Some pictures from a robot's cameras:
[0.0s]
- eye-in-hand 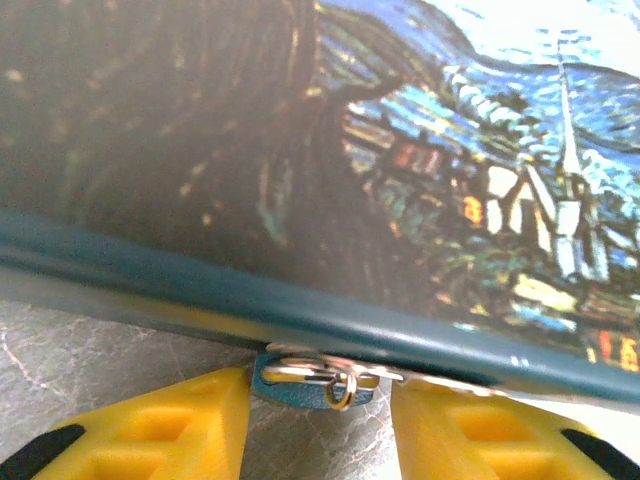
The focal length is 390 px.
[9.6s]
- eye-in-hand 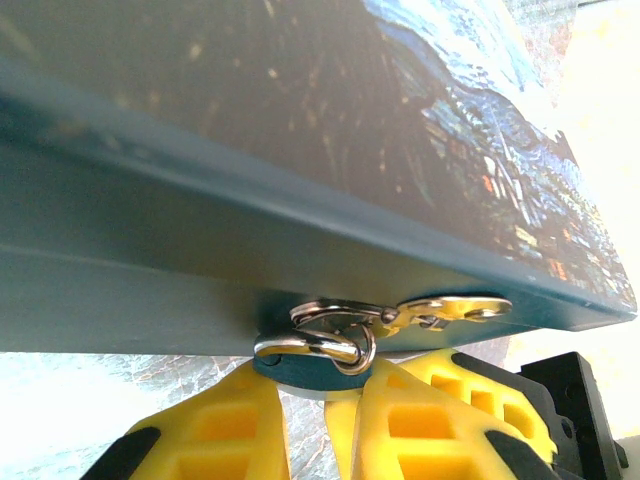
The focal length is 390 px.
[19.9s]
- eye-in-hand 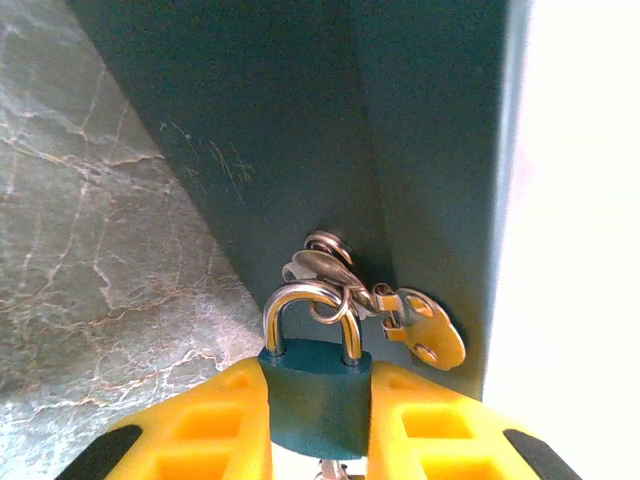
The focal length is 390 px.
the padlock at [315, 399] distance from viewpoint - 8 cm
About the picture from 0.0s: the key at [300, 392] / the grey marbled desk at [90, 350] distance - 5 cm
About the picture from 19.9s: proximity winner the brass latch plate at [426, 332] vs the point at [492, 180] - The point at [492, 180]
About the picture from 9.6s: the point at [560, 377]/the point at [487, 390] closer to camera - The point at [487, 390]
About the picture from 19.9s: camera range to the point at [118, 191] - 8 cm
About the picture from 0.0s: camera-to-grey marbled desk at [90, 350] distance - 9 cm
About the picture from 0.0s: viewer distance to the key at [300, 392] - 8 cm
